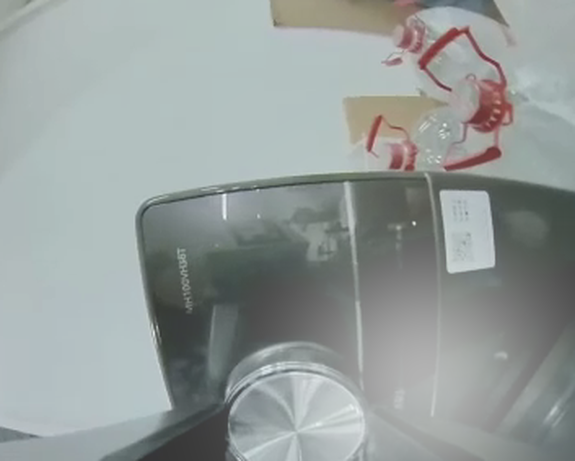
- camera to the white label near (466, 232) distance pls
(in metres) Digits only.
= 0.105
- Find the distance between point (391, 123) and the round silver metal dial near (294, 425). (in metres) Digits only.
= 0.830
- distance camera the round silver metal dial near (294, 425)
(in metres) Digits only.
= 0.073
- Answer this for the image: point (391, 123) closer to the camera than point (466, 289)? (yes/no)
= no
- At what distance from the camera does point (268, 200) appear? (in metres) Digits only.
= 0.108
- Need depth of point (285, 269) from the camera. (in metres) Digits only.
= 0.096
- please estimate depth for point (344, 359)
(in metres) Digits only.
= 0.090
